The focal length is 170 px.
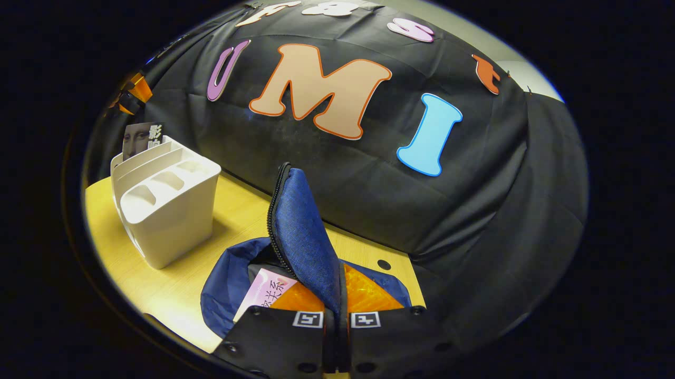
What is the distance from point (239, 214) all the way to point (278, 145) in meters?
0.290

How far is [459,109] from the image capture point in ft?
1.338

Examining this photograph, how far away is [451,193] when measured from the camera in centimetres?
51.3

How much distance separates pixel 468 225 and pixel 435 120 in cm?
48.4

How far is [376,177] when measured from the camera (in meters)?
0.533

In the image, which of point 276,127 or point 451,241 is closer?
point 276,127

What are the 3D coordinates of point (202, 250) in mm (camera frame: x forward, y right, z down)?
(279, -318, 151)

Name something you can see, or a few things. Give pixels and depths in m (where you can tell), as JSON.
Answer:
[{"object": "pink book", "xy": [266, 294]}, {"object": "white bookshelf", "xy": [169, 210]}, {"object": "yellow wooden table", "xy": [248, 216], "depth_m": 0.489}, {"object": "schoolbag", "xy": [218, 294]}]

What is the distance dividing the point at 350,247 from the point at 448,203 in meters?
0.402

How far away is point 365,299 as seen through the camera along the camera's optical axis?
0.271 ft

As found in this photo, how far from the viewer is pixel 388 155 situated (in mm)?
503

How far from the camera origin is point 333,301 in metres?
0.077

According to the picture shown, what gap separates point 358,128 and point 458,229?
1.924ft

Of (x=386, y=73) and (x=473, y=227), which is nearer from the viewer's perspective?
(x=386, y=73)

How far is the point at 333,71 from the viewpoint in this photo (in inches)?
15.17

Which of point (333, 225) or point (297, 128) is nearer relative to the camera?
point (297, 128)

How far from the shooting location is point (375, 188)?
546mm

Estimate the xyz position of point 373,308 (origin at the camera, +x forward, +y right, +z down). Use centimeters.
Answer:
(7.2, 1.9, 7.2)
